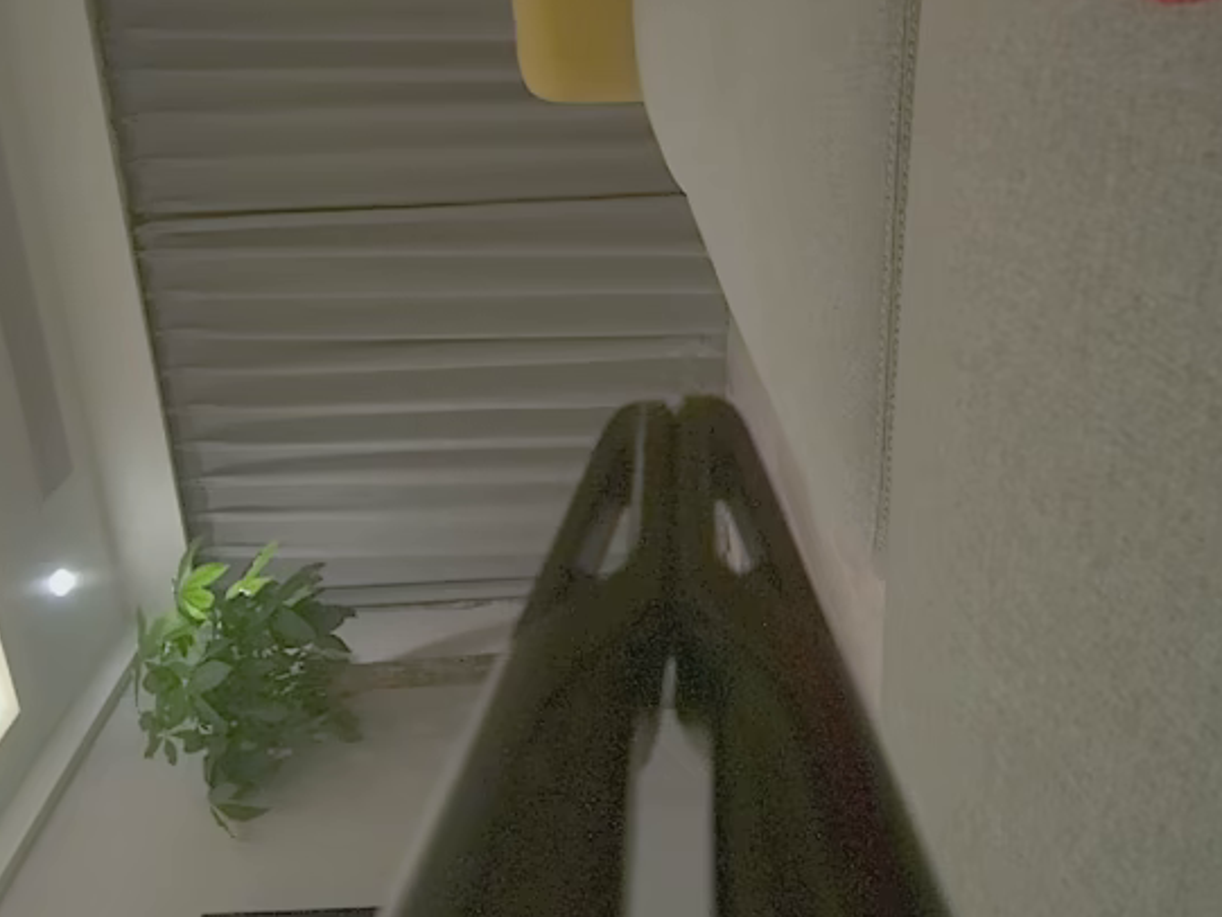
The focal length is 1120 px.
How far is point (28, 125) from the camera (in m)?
3.58
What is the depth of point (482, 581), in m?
4.32
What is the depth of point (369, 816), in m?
3.33
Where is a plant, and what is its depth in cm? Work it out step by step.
Location: (245, 653)
Endpoints: (143, 694), (337, 682)
Size in the image = √((337 − 143)² + (694 − 682)²) = 194 px
True size ≈ 60.2 cm
Depth = focal length × true size ÷ size in the image = 1120 × 60.2 ÷ 194 = 347.5 cm
